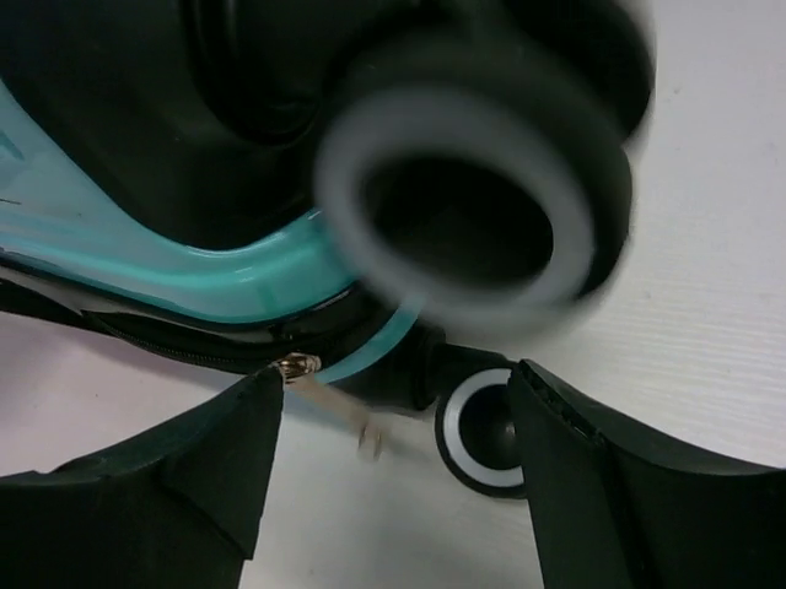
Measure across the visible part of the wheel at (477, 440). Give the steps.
Real size: about 4.8 cm
Opposite edges: (469, 376), (484, 494)
Size in the image = sqrt((484 - 469)^2 + (494 - 376)^2) = 119 px
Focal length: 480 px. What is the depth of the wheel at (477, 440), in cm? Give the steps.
Distance from the camera = focal length * real size / size in the image = 480 * 4.8 / 119 = 19.4 cm
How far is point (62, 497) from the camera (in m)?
0.052
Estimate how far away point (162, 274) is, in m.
0.140
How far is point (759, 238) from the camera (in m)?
0.237
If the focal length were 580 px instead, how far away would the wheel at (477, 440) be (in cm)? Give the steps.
Distance from the camera = focal length * real size / size in the image = 580 * 4.8 / 119 = 23.4 cm
